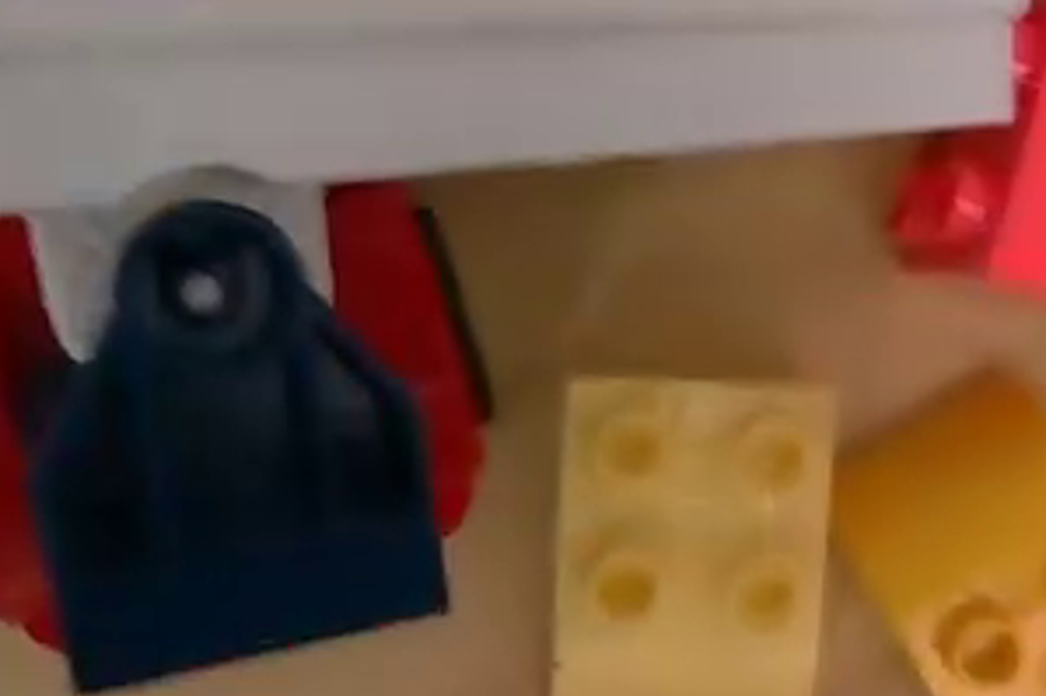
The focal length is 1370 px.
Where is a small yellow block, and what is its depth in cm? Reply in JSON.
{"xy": [690, 501], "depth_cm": 16.1}
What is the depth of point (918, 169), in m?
0.168
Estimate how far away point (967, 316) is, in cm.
18.3
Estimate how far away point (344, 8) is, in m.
0.107
